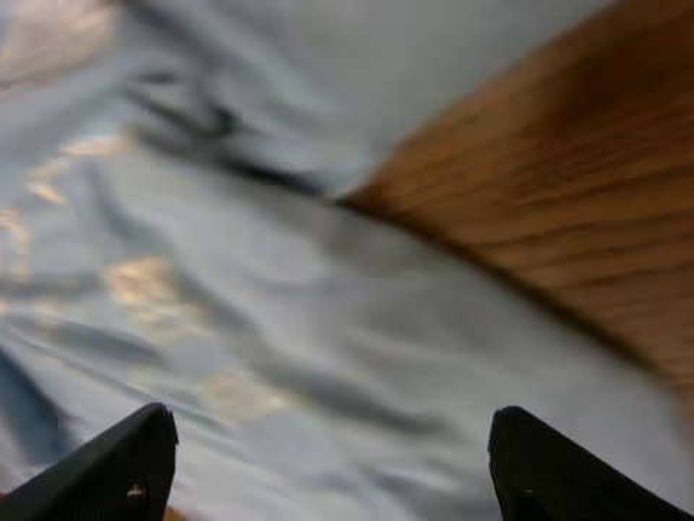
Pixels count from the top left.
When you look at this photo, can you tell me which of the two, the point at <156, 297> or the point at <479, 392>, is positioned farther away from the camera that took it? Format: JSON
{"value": "point at <156, 297>"}
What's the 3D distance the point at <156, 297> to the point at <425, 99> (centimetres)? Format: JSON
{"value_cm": 15.2}
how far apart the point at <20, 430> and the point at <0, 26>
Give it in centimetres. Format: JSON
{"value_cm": 26.7}
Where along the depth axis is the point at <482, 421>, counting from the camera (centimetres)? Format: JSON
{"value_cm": 18.3}
